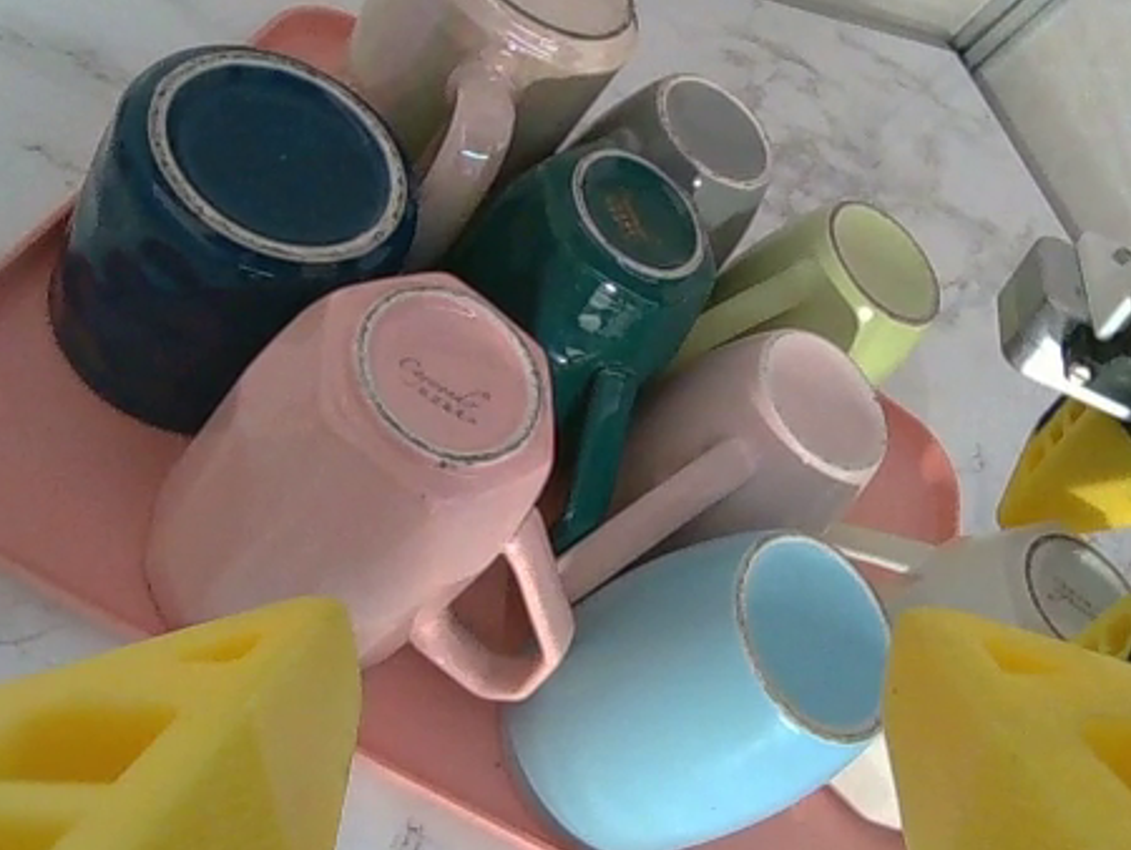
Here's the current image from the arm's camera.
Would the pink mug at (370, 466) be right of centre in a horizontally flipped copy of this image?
Yes
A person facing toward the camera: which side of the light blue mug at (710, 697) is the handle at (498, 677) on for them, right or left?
Right
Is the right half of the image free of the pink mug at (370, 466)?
Yes
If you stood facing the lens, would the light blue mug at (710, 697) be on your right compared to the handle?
No
